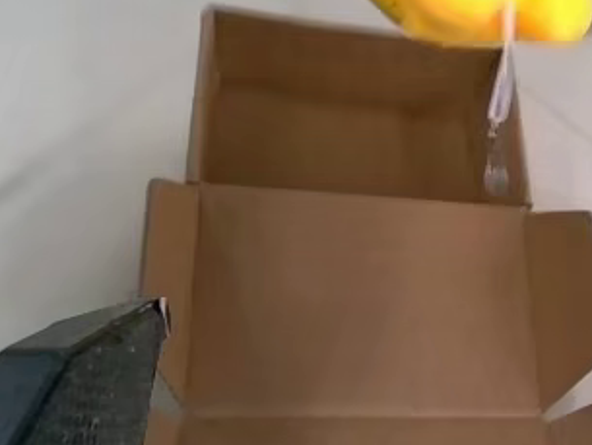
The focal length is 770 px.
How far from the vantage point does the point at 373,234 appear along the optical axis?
0.312 m

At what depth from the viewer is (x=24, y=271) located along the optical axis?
1.147 ft

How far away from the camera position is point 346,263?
1.006 feet

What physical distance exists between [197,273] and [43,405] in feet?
0.742

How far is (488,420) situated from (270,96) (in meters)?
0.194

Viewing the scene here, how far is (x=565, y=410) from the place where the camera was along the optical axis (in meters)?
0.315

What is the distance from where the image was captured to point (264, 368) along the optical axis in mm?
288

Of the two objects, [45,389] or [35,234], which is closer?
[45,389]

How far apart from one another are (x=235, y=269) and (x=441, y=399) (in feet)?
0.312

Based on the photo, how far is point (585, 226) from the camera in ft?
0.937

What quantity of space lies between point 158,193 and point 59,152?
0.148m

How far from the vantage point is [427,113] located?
40.2cm

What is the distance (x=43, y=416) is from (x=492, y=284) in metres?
0.265

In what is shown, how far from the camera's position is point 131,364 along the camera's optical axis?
93mm

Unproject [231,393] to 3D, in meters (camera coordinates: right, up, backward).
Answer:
(-0.023, -0.063, -0.283)

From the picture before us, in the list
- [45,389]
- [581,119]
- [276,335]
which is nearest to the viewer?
[45,389]

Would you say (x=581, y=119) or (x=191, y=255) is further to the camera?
(x=581, y=119)

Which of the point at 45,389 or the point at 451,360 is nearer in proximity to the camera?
the point at 45,389

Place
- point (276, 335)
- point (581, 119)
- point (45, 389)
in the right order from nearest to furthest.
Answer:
point (45, 389), point (276, 335), point (581, 119)

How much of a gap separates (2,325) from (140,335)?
0.254 m

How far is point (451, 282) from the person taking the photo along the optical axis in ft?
1.020

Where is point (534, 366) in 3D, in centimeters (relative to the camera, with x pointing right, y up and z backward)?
(9.8, -5.9, -30.3)

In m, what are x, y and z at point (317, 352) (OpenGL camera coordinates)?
(0.008, -0.050, -0.294)
